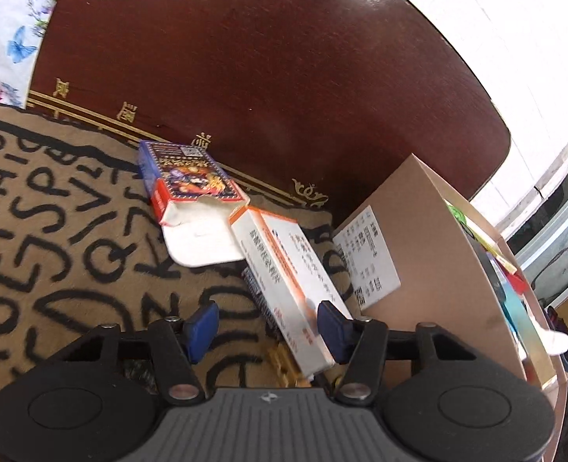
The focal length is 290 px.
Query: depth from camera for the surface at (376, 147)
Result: approximately 27.0 cm
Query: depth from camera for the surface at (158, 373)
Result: approximately 6.5 cm
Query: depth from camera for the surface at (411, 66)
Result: approximately 21.3 cm
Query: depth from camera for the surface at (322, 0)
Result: approximately 17.3 cm
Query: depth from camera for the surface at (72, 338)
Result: approximately 11.0 cm
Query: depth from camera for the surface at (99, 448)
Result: approximately 3.4 cm
